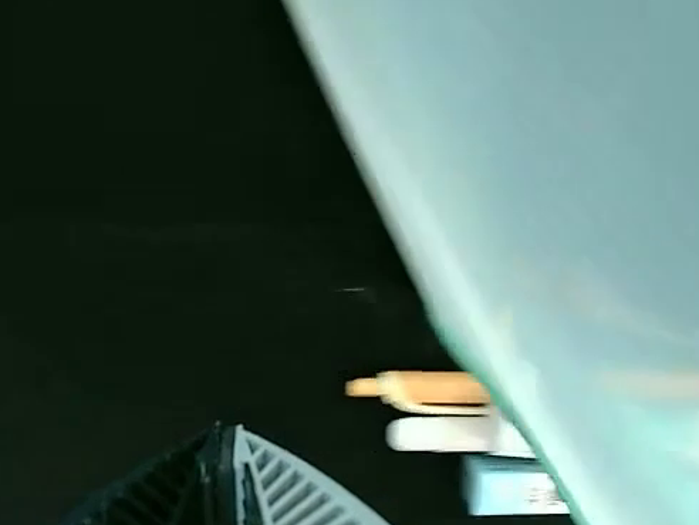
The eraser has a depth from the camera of 22.6 centimeters.
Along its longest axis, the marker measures 4.7 centimeters.
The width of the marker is 1.2 centimeters.
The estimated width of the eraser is 2.1 centimeters.
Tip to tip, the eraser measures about 3.2 centimeters.
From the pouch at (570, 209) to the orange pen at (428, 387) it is 7.3 centimeters.
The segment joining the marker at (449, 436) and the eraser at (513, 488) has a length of 3.0 centimeters.
